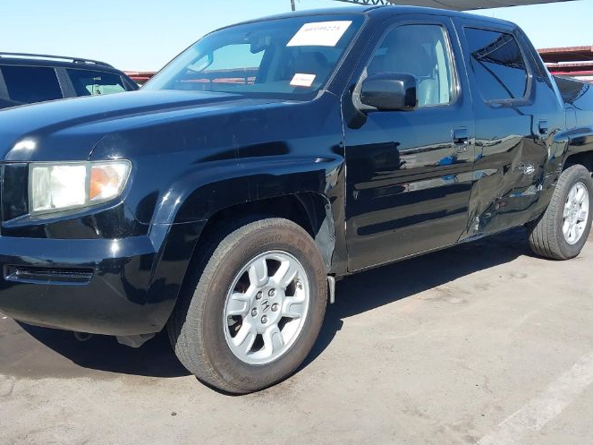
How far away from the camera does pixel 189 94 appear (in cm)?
327

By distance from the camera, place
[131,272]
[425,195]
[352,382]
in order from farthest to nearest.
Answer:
1. [425,195]
2. [352,382]
3. [131,272]

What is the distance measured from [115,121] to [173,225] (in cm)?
54

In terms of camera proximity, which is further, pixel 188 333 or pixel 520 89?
pixel 520 89

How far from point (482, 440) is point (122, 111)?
209cm

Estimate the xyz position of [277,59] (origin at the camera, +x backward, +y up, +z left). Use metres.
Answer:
(-3.50, 0.95, 0.11)

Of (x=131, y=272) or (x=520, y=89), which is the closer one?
(x=131, y=272)

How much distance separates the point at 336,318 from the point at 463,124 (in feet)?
4.70

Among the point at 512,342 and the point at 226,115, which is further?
the point at 512,342

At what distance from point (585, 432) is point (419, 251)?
1.37 metres

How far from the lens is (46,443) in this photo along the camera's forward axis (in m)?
2.43

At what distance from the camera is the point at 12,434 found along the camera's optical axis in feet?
8.15

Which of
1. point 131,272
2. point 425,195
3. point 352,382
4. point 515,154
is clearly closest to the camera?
point 131,272

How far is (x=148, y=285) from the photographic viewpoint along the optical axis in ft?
7.88

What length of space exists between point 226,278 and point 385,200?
109cm

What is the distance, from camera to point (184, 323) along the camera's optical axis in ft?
8.61

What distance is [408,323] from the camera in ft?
12.3

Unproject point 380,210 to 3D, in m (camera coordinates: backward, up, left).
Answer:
(-3.29, 0.06, -0.45)

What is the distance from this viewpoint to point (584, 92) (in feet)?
17.2

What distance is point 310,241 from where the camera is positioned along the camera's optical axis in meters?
2.96

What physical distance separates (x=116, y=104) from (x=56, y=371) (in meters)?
1.37

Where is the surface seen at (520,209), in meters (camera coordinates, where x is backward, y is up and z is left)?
(-4.48, 0.09, -1.63)

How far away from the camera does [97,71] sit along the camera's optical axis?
7.62m
